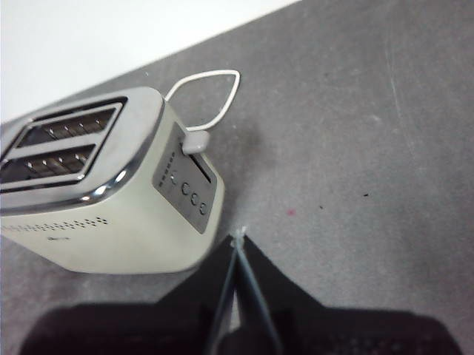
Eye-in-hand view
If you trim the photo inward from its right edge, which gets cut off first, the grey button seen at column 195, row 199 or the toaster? the grey button
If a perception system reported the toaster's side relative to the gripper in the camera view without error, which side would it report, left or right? left
